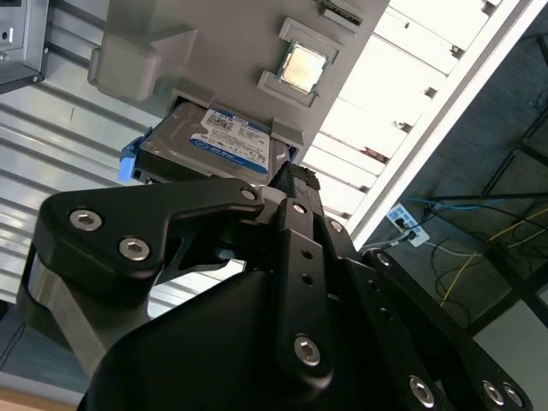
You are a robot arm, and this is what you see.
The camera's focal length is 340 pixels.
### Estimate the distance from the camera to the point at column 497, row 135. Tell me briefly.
Approximately 1.214m.

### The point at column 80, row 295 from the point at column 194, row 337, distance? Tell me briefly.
approx 0.027m

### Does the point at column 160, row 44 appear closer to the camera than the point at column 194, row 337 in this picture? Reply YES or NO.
NO.

